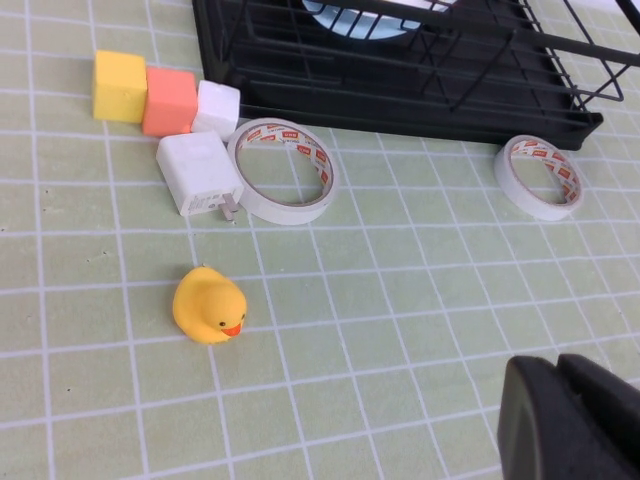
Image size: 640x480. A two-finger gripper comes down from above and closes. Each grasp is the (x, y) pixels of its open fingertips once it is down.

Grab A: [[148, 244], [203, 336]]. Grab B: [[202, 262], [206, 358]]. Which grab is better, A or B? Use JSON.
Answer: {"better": "B", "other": "finger_hits_object"}

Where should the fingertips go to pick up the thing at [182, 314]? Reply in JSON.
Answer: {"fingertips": [[184, 263], [235, 358]]}

